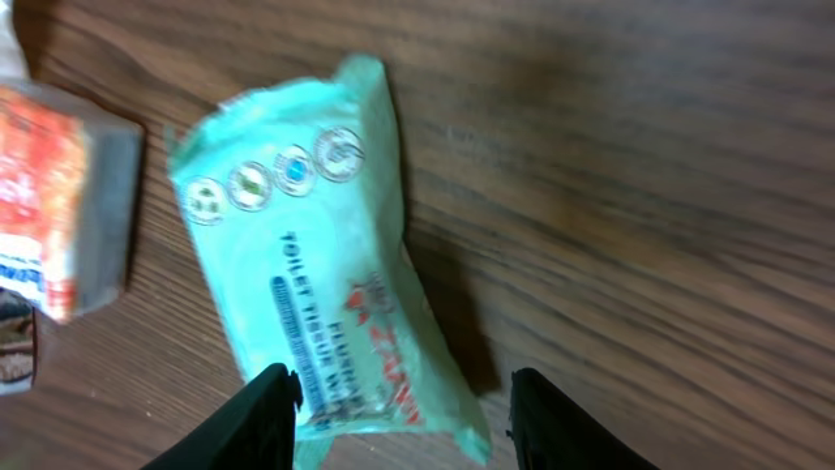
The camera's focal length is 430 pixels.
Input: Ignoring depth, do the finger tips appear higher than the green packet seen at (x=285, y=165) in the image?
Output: no
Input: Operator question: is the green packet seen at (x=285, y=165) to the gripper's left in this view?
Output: yes
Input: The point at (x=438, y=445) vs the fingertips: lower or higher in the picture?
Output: lower
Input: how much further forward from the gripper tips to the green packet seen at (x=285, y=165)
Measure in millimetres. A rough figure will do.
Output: 38
